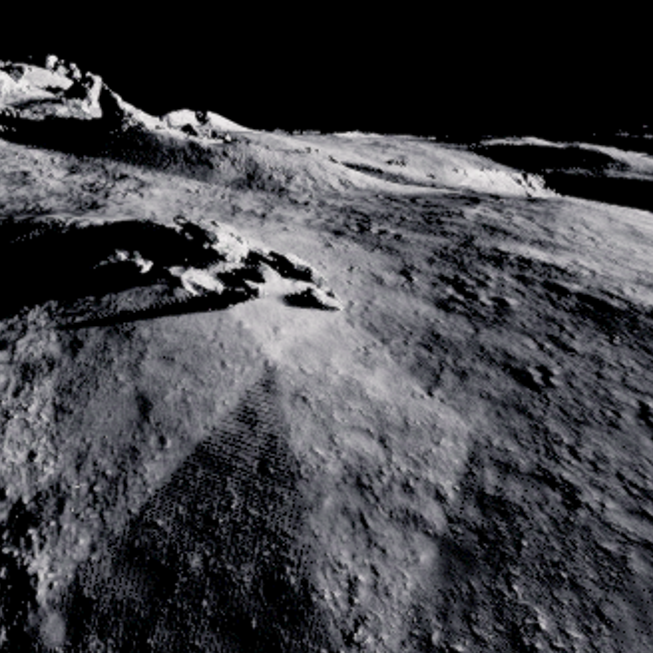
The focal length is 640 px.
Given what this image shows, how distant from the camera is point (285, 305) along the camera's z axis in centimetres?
1594

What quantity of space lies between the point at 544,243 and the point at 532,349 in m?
11.9

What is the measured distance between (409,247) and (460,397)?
443 inches

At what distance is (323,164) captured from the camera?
50464 millimetres

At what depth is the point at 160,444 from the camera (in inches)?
426

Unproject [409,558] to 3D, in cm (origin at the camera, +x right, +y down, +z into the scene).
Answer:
(102, 293, 921)

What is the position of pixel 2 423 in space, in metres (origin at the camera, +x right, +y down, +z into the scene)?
(-5.41, 1.57, 10.57)

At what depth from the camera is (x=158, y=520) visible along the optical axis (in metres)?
9.49

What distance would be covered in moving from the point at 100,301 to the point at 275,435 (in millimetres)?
5958

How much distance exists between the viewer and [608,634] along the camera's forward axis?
27.1ft

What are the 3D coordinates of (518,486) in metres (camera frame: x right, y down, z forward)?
(2.84, 2.31, 10.64)

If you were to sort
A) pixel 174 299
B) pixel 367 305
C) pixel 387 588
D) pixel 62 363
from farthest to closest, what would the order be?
1. pixel 367 305
2. pixel 174 299
3. pixel 62 363
4. pixel 387 588

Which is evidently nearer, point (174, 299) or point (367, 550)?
point (367, 550)

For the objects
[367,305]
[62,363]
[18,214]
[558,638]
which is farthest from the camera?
[18,214]

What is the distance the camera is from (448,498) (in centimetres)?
1036

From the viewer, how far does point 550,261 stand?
75.9 ft

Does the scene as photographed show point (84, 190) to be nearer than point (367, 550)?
No

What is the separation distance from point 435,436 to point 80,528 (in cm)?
588

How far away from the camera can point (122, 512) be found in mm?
9576

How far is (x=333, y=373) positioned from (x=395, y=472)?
293 cm

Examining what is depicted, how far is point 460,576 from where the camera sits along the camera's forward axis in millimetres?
9012

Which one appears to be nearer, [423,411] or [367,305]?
[423,411]

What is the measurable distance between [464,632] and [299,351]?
6.63 m
